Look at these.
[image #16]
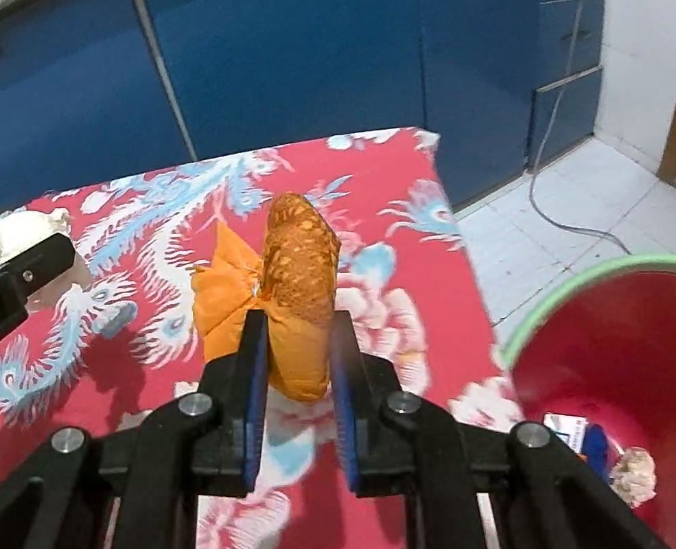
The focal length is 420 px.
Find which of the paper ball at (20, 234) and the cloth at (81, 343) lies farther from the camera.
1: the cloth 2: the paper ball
1

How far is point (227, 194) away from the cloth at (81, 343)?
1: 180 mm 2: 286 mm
1

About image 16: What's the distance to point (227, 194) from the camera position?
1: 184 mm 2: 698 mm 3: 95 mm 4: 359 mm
4

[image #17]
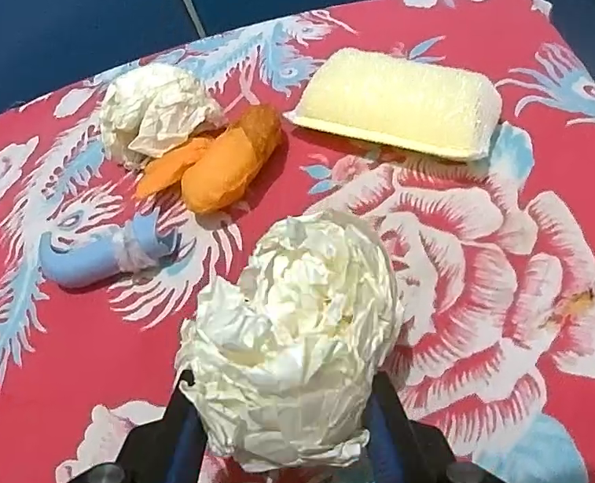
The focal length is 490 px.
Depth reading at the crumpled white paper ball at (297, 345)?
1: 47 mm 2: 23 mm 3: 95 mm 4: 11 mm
3

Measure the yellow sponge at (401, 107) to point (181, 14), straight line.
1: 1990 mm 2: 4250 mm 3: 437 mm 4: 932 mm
3

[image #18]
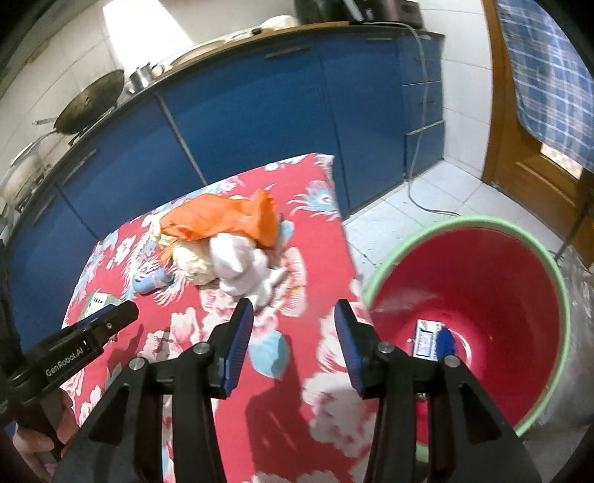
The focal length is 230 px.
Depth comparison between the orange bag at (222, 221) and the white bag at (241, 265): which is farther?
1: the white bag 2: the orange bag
2

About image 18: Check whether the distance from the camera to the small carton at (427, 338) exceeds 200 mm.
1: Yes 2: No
1

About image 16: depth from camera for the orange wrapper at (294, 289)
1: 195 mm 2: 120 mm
2

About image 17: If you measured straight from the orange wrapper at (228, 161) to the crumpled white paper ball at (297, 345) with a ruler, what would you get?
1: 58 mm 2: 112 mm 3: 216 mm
2

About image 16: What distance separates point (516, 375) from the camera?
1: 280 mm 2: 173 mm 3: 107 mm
1

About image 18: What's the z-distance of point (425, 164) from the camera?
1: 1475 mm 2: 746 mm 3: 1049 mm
3

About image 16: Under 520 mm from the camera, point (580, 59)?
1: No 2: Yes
1

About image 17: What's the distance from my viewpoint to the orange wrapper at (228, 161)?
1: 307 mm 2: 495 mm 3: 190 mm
3

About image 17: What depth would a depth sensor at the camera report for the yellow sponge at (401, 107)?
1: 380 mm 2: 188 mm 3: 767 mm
2

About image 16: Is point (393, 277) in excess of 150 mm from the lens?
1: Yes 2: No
1

